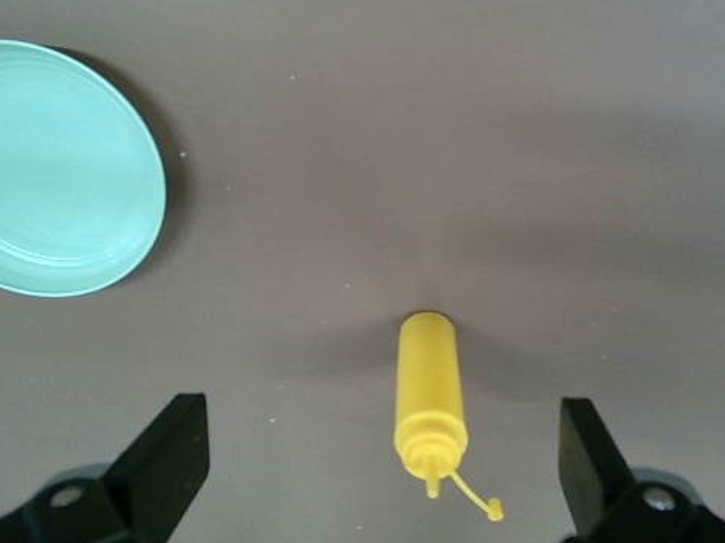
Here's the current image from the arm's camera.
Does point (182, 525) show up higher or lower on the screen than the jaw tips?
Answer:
lower
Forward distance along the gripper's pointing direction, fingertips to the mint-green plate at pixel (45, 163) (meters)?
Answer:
0.305m
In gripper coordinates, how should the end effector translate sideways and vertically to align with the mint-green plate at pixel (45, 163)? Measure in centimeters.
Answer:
left: 28.2cm, up: 4.8cm
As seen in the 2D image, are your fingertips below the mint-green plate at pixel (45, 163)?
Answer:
yes
